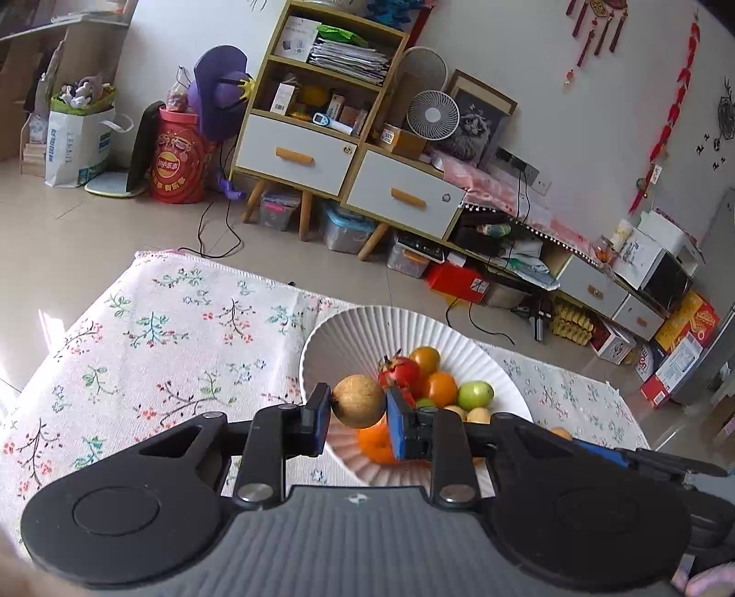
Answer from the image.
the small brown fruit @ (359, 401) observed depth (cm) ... 13.8
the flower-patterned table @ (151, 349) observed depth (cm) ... 23.2
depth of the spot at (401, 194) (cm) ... 103.1
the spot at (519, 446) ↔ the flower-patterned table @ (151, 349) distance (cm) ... 25.5
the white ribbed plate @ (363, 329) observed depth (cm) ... 29.6
